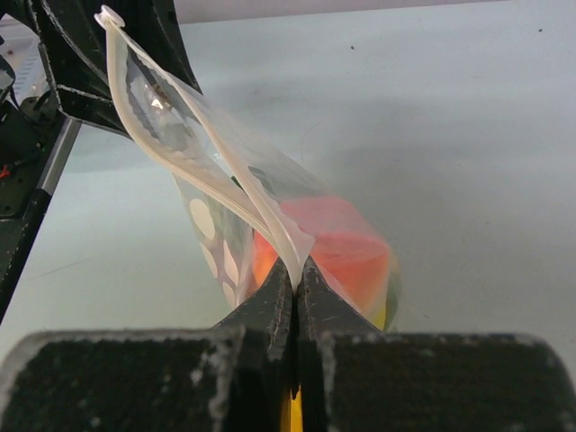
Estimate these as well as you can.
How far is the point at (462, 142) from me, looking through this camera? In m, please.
0.446 metres
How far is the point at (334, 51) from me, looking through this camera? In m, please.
0.554 metres
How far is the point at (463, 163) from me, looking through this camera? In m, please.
0.431 metres
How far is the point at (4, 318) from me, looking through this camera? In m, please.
0.400 metres
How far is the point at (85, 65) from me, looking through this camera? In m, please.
0.266 metres
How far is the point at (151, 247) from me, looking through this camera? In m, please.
0.420 metres
